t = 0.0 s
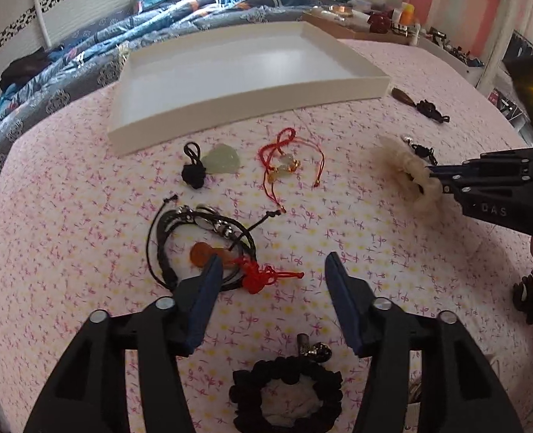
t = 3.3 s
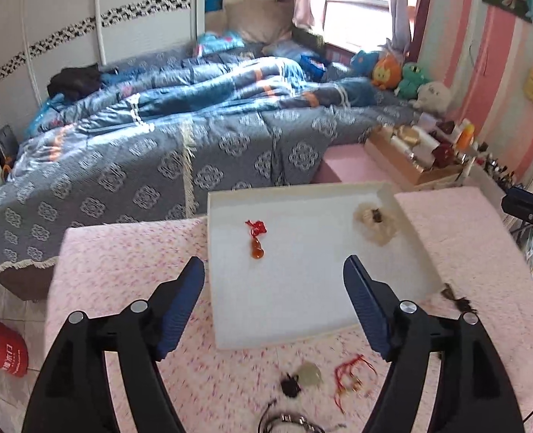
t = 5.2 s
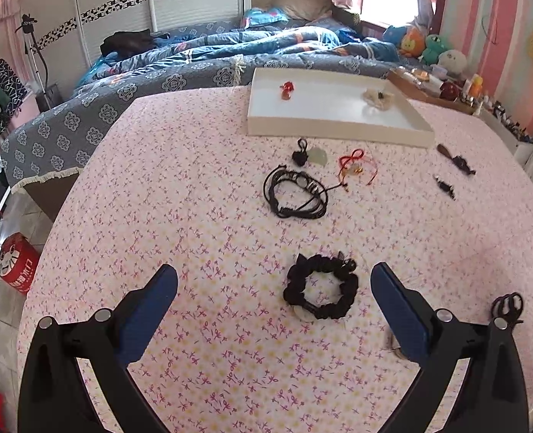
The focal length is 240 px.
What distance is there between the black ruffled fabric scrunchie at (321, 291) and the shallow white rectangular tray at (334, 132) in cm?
24.1
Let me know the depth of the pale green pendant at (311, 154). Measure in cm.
31.3
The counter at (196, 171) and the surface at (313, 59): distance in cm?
69.6
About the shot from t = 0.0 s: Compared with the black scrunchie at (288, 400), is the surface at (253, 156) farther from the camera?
Yes.
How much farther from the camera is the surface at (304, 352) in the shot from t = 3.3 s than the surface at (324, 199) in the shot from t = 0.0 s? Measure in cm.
7.3
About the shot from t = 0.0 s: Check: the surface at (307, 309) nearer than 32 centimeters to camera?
Yes.
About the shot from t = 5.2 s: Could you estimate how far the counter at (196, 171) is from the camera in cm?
29.9
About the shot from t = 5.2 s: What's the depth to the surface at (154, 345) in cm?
17.1
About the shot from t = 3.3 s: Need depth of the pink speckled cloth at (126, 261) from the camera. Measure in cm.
31.4
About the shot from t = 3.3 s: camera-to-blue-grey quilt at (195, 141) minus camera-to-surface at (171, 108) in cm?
-41.2
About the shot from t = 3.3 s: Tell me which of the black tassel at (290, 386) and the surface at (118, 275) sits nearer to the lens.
black tassel at (290, 386)
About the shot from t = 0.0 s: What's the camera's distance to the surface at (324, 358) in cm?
11.8
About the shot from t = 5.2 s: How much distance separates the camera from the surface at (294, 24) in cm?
171.1
